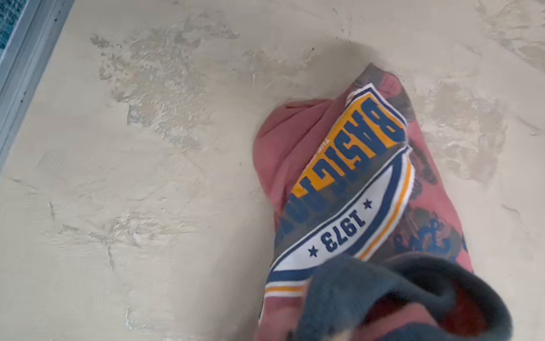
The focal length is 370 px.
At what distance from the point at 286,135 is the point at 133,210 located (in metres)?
0.144

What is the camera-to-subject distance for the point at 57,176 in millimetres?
344

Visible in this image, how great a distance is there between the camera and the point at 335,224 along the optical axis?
0.839 ft

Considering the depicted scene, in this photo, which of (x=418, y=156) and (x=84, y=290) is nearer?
(x=418, y=156)

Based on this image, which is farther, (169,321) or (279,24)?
(279,24)

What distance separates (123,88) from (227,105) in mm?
95

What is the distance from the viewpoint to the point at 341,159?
0.272 meters

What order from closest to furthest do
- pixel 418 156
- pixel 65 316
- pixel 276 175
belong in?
pixel 418 156 → pixel 276 175 → pixel 65 316

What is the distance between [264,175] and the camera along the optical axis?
0.318m

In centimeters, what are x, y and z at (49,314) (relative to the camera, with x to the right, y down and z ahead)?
(-17.5, 10.6, 32.8)

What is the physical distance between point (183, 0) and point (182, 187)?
170 millimetres

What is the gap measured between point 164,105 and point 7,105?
0.153m

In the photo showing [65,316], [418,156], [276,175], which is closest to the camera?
[418,156]

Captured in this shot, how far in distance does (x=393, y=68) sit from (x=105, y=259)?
30.0 centimetres

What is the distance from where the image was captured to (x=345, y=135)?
0.276 metres

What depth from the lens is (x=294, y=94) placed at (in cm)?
34.4

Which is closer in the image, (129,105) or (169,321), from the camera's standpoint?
(169,321)

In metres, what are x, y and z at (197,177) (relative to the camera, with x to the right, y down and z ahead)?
(-0.064, 0.004, 0.337)

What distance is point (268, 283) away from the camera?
25.5 centimetres

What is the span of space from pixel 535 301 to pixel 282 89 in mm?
285

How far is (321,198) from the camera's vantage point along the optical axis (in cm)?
27.1

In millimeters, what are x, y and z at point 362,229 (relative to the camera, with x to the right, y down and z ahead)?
(60, 36, 245)

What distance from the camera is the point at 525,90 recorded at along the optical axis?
0.334 meters
